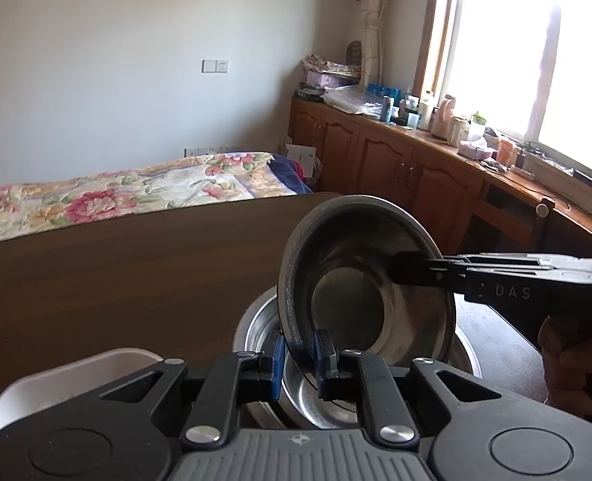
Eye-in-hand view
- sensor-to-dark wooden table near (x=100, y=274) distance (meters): 0.32
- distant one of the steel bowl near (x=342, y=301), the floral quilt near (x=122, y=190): floral quilt
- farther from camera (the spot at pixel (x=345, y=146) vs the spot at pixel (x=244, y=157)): spot at pixel (x=345, y=146)
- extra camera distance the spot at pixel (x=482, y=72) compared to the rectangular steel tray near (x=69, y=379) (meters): 1.29
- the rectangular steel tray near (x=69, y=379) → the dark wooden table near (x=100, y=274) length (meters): 0.16
